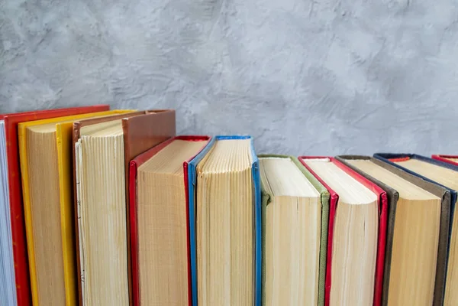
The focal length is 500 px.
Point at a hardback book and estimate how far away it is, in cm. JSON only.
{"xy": [74, 163], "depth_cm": 42.1}
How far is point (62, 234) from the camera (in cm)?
42.7
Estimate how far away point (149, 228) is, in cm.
42.8
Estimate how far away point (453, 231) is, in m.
0.422
